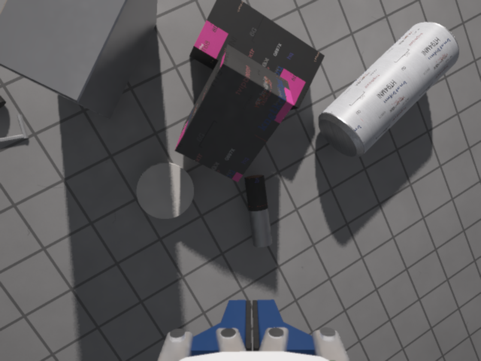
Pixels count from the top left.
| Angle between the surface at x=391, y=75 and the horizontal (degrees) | 34 |
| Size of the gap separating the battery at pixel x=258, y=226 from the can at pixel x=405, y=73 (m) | 0.070 |
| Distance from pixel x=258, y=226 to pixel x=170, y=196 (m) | 0.083 |
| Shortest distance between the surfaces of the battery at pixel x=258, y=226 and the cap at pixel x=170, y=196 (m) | 0.047 |
